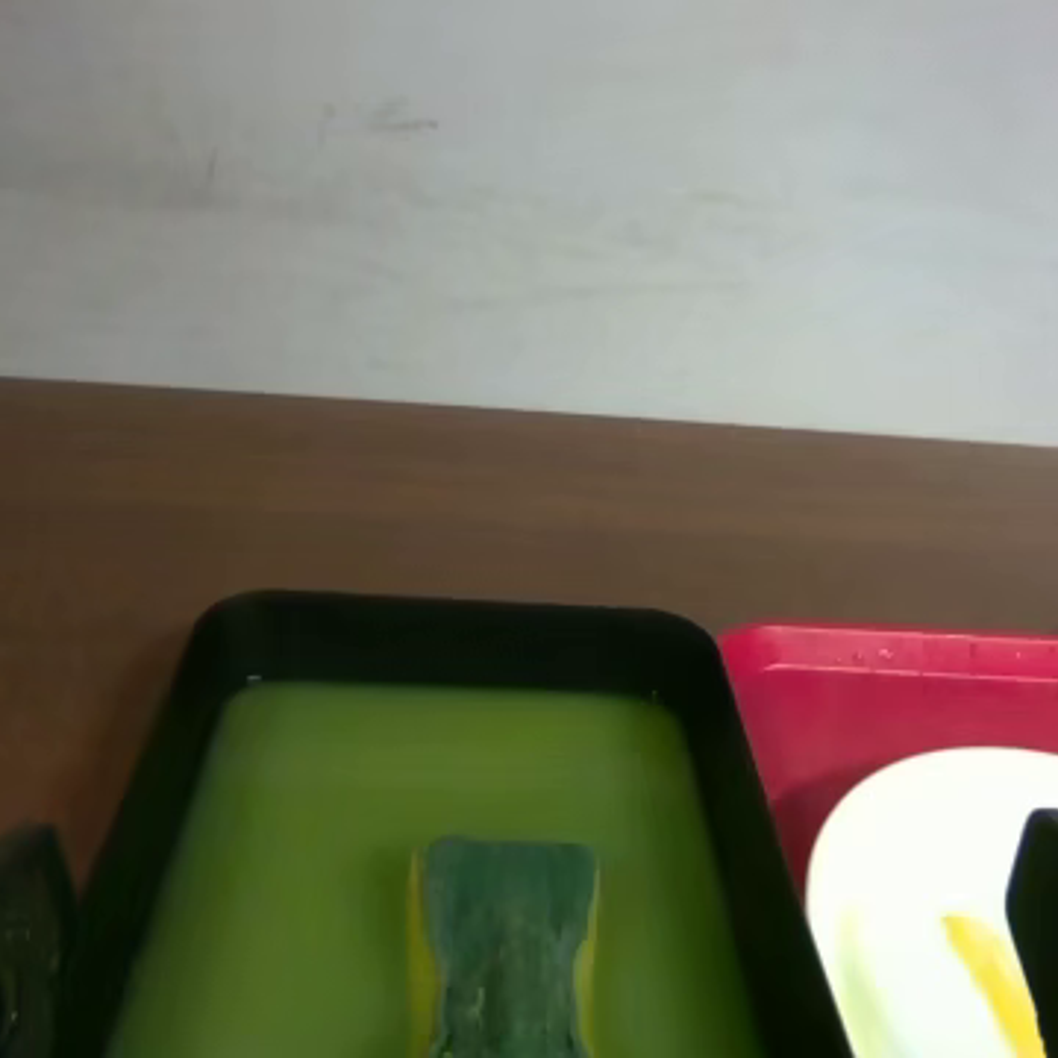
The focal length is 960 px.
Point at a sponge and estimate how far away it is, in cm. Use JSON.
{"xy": [504, 894], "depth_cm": 25.9}
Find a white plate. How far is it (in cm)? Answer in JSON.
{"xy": [915, 847], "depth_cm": 31.8}
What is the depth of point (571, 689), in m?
0.373
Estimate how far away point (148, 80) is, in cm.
51.3
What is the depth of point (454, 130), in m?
0.538
